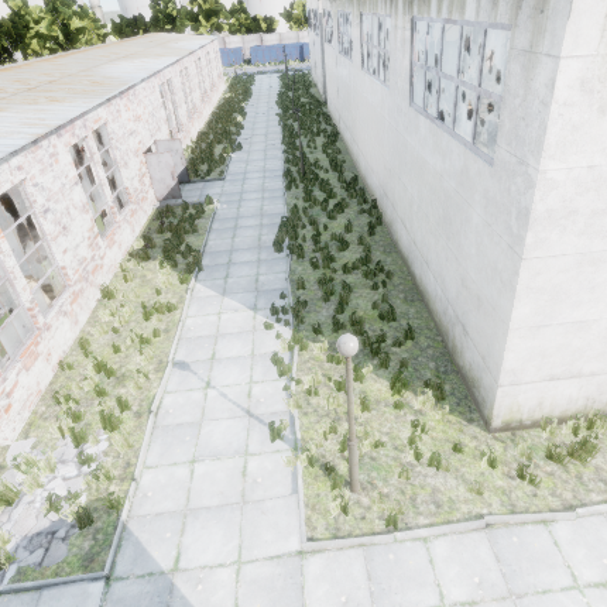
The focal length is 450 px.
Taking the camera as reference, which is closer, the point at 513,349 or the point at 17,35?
the point at 513,349

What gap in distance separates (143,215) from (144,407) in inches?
436

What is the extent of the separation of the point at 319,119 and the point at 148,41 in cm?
1592

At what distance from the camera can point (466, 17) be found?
7562 mm

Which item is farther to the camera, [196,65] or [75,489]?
[196,65]

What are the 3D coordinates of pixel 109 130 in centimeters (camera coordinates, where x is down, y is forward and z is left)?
(-633, 1659, 700)

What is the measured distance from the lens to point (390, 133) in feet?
47.4

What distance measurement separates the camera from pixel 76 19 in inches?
1903

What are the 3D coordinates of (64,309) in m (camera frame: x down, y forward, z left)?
(0.13, 12.39, 6.30)

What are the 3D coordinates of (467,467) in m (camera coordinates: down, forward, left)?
(3.01, 8.31, -3.05)

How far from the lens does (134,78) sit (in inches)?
787

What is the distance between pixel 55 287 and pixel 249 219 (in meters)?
7.93

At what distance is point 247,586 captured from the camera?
7.11m

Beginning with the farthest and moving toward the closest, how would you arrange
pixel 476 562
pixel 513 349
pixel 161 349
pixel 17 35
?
pixel 17 35
pixel 161 349
pixel 513 349
pixel 476 562

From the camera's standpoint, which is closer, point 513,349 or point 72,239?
point 513,349

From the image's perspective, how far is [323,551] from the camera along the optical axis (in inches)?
291

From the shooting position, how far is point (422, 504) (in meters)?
7.83

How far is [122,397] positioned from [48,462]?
5.87ft

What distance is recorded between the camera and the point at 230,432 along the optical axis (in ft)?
31.3

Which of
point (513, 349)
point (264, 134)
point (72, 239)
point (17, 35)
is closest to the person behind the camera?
point (513, 349)

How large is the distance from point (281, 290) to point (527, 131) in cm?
898

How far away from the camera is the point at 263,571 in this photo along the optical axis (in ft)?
23.8

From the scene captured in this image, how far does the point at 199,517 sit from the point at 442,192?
26.7ft
